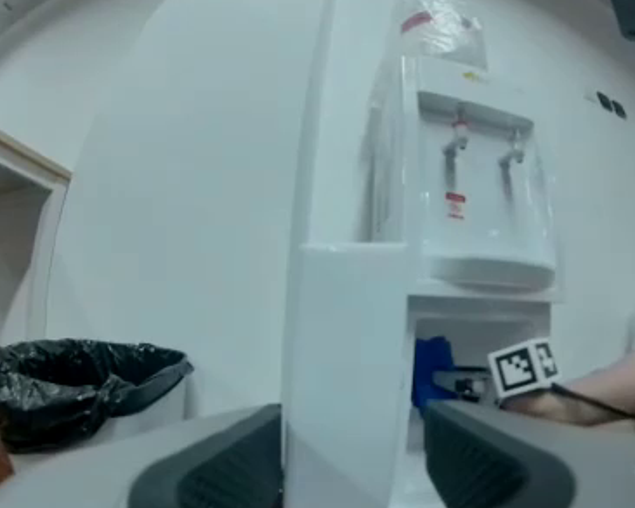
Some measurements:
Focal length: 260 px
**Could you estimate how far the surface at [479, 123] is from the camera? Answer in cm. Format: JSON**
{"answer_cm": 42.0}

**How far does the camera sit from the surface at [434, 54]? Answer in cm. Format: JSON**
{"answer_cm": 49.5}

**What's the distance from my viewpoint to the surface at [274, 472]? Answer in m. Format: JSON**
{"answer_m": 0.074}

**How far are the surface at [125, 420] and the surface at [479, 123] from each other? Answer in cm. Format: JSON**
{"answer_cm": 66.9}

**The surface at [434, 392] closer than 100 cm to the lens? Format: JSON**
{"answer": true}

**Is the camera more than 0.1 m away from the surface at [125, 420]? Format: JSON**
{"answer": true}

